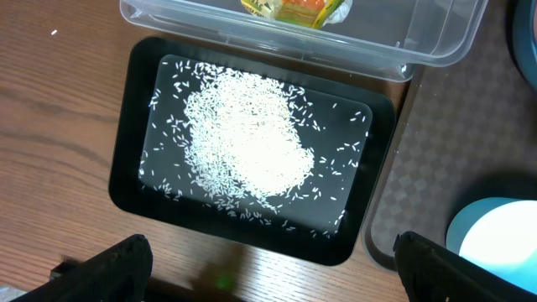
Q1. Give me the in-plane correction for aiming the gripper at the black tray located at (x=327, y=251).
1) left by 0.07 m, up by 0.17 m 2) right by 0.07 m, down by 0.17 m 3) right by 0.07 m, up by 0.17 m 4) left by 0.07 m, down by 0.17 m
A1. 2

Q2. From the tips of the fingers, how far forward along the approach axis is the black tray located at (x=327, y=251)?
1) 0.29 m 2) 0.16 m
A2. 2

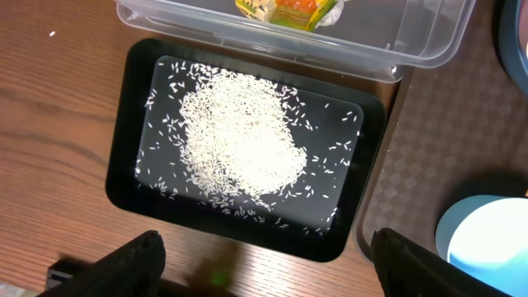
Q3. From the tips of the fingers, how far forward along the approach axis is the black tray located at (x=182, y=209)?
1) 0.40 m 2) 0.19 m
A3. 2

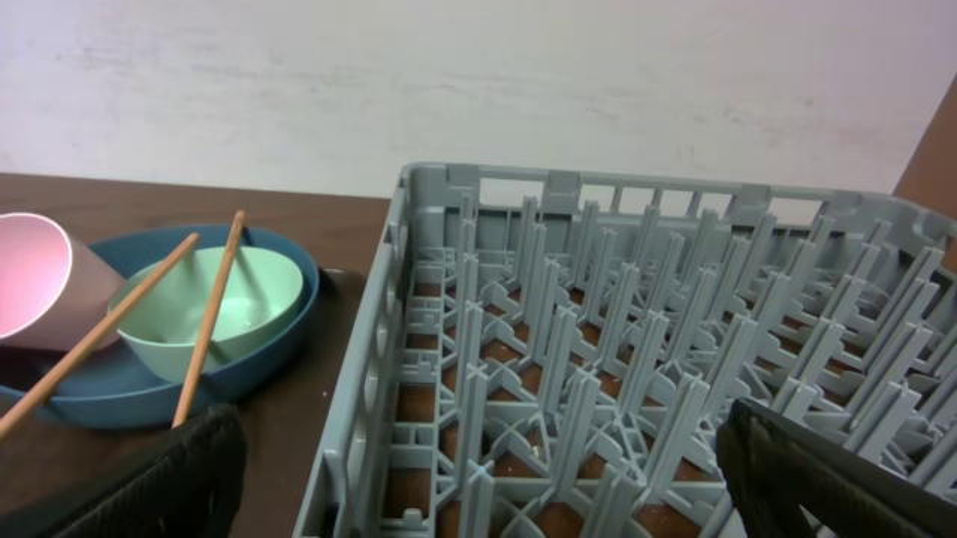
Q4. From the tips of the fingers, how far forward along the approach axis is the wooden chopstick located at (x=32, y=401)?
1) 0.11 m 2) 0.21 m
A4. 1

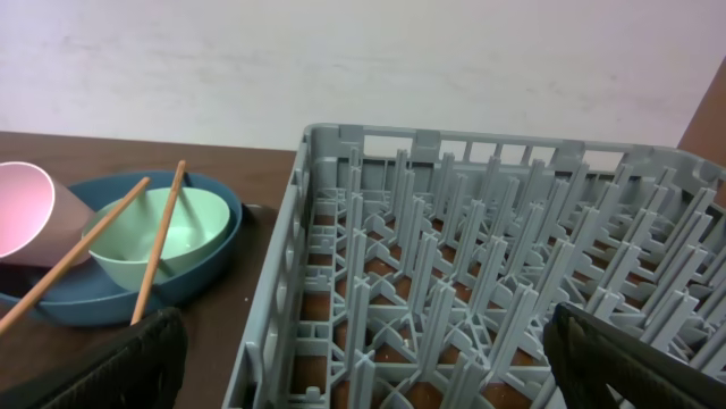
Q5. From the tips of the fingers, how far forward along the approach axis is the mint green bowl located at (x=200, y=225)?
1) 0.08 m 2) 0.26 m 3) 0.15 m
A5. 2

